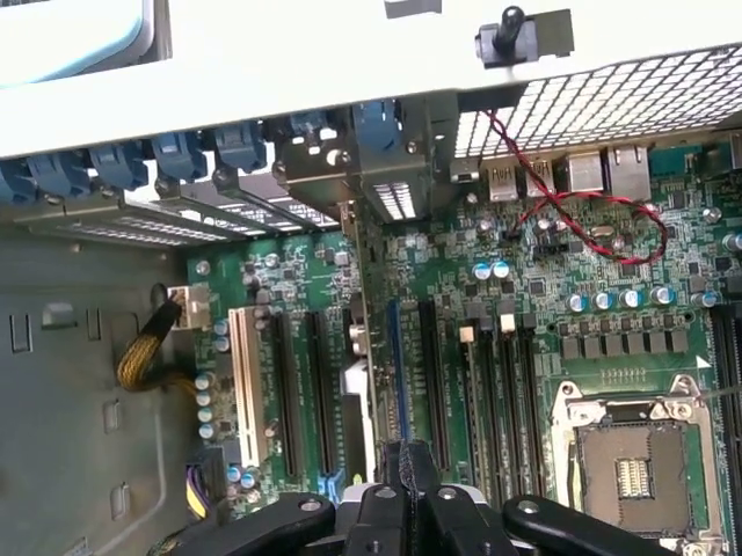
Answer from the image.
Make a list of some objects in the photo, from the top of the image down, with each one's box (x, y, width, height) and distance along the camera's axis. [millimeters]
1. blue plastic clip: [352, 100, 49, 53]; 126 mm
2. blue plastic clip: [289, 111, 39, 25]; 134 mm
3. blue plastic clip: [214, 122, 53, 52]; 132 mm
4. blue plastic clip: [152, 132, 56, 50]; 135 mm
5. blue plastic clip: [89, 141, 59, 50]; 138 mm
6. green motherboard: [189, 145, 553, 410]; 234 mm
7. blue plastic clip: [28, 152, 62, 46]; 139 mm
8. black yellow cable bundle: [117, 297, 79, 98]; 197 mm
9. black memory slot: [419, 300, 32, 170]; 237 mm
10. black memory slot: [711, 305, 31, 243]; 222 mm
11. beige expansion slot: [228, 308, 40, 160]; 246 mm
12. black memory slot: [305, 312, 32, 163]; 245 mm
13. black memory slot: [271, 313, 33, 164]; 248 mm
14. black memory slot: [518, 330, 28, 166]; 230 mm
15. black memory slot: [478, 330, 31, 179]; 238 mm
16. black memory slot: [497, 334, 31, 162]; 235 mm
17. blue capacitor: [226, 466, 16, 17]; 253 mm
18. blue plastic clip: [327, 469, 18, 36]; 243 mm
19. blue capacitor: [240, 473, 16, 16]; 252 mm

